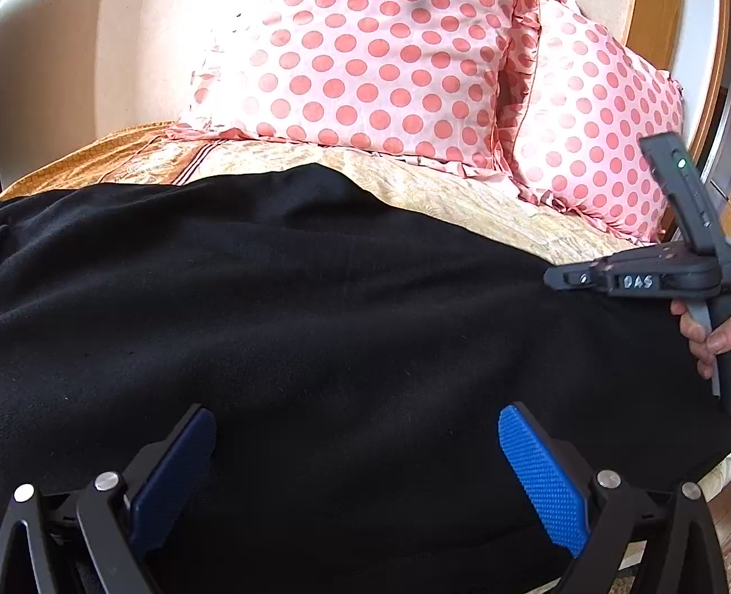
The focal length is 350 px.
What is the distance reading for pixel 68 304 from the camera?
4.52 inches

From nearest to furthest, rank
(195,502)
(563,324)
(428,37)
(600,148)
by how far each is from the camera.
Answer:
(195,502) → (563,324) → (428,37) → (600,148)

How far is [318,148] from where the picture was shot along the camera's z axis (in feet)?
1.388

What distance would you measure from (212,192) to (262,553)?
0.199 meters

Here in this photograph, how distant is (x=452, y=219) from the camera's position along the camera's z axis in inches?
12.63

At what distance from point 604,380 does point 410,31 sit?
1.541 feet

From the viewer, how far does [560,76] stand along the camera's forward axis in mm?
406

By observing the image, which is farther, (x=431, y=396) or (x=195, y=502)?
(x=431, y=396)

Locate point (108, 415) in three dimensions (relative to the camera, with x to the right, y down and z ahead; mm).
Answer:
(-93, 42, 93)

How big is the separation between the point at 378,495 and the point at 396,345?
2.70 inches

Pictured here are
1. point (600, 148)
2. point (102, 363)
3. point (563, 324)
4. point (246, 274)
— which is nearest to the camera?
point (102, 363)

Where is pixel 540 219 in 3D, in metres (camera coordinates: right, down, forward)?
(0.228, -0.103, 0.403)

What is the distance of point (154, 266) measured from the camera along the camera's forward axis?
0.498ft

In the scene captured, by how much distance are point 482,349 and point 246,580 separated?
0.470ft

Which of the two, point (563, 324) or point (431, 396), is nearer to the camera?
point (431, 396)

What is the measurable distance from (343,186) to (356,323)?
12.0 centimetres

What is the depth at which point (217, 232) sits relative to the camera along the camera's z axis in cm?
18.0

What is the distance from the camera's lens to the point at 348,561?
83mm

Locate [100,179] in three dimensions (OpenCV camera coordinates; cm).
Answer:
(-27.9, -12.8, 27.0)

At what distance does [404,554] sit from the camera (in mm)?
88

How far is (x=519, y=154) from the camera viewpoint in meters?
0.492

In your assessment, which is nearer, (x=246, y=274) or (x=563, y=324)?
(x=246, y=274)

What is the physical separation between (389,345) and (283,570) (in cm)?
10.3
